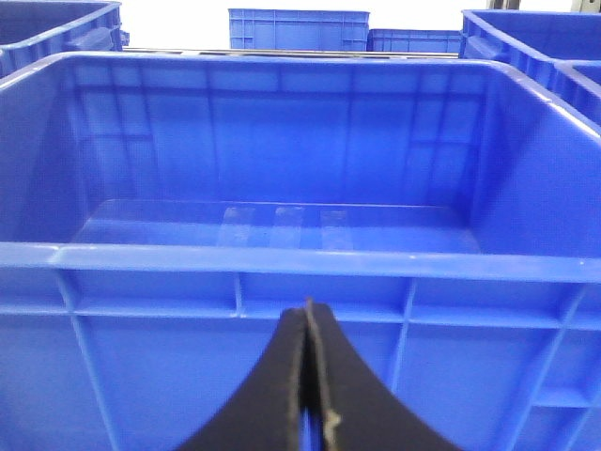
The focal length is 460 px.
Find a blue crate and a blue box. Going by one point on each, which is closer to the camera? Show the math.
Blue crate: pixel (255, 28), depth ≈ 141.6 cm
Blue box: pixel (531, 37), depth ≈ 73.0 cm
Comparison: 73.0 < 141.6
Closer to the camera: blue box
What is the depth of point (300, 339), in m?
0.094
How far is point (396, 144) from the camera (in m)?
0.477
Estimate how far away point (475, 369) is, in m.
0.208
